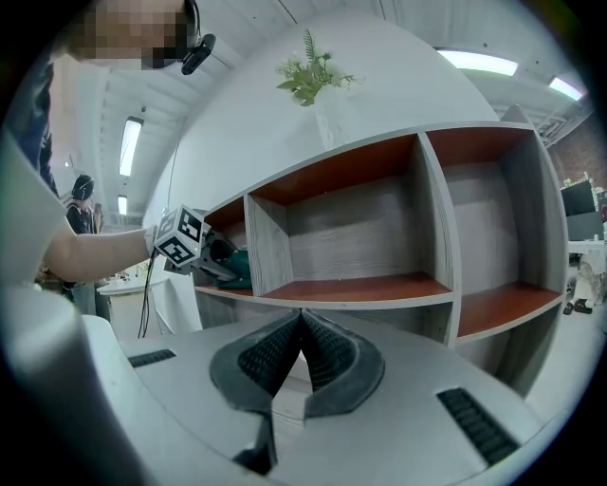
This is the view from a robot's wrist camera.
depth to pixel x=195, y=245: 23 cm
estimated 3D distance, pixel x=195, y=245 to pixel x=367, y=144: 32 cm
depth to pixel x=366, y=330: 7 cm
estimated depth of pixel x=278, y=268: 32 cm
pixel x=273, y=226 depth estimate: 33 cm
